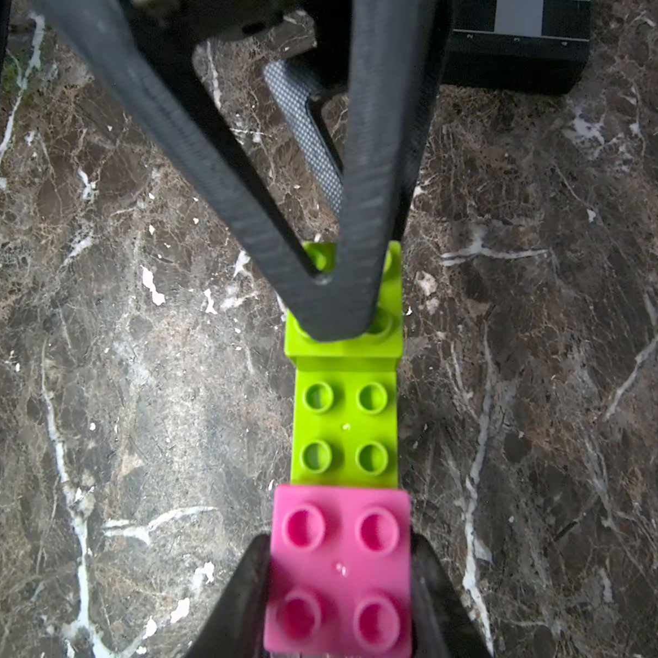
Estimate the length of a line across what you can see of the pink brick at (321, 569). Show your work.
Real span ~ 3.0 cm
Endpoints: (270, 567), (409, 574)
Apparent span = sqrt((409 - 270)**2 + (574 - 567)**2) = 139 px
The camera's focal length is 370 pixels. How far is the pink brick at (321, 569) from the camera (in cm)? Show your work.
Distance from the camera = focal length * real span / apparent span = 370 * 3.0 / 139 = 8.0 cm
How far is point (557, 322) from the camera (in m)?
0.239
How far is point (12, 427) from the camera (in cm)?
24.9
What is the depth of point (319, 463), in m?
0.105
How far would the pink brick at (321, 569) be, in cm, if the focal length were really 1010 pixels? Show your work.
Distance from the camera = focal length * real span / apparent span = 1010 * 3.0 / 139 = 21.8 cm
